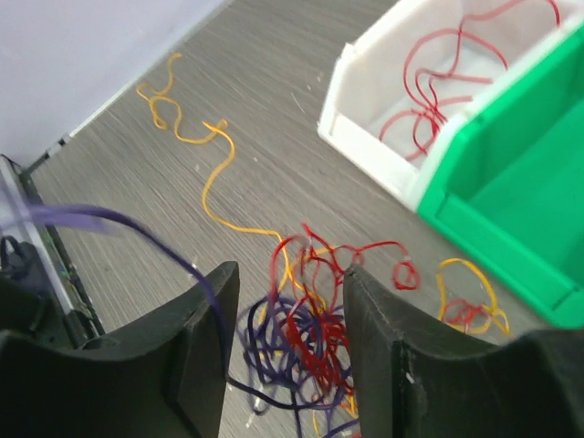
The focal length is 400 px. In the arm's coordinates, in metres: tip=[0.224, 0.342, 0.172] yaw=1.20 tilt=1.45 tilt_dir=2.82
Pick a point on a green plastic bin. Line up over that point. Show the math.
Green plastic bin: at (557, 192)
Spot straight below the gripper: (365, 365)
Error right in the image ~ 0.154 m
Error up in the image ~ 0.108 m
Image right, in the arm's axes = (cos(yaw), sin(yaw)) = (cos(1.20), sin(1.20)) = (0.362, 0.932)
Image up, in the arm's axes = (-sin(yaw), cos(yaw)) = (-0.932, 0.362)
Move = error right * image right + error up * image up = 0.154 * (0.362, 0.932) + 0.108 * (-0.932, 0.362) = (-0.045, 0.183) m
Target = tip + move = (0.224, 0.342) + (-0.045, 0.183) = (0.179, 0.525) m
Length of the move = sqrt((-0.045)**2 + 0.183**2) = 0.188 m
Lined up already (within 0.02 m)? 0.188 >= 0.02, so no
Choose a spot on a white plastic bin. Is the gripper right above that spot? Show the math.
White plastic bin: at (512, 25)
Spot straight below the gripper: (365, 365)
Error right in the image ~ 0.154 m
Error up in the image ~ 0.237 m
Image right, in the arm's axes = (cos(yaw), sin(yaw)) = (cos(1.20), sin(1.20)) = (0.362, 0.932)
Image up, in the arm's axes = (-sin(yaw), cos(yaw)) = (-0.932, 0.362)
Move = error right * image right + error up * image up = 0.154 * (0.362, 0.932) + 0.237 * (-0.932, 0.362) = (-0.165, 0.229) m
Target = tip + move = (0.224, 0.342) + (-0.165, 0.229) = (0.059, 0.571) m
Length of the move = sqrt((-0.165)**2 + 0.229**2) = 0.282 m
Lined up (within 0.02 m)? 0.282 >= 0.02, so no
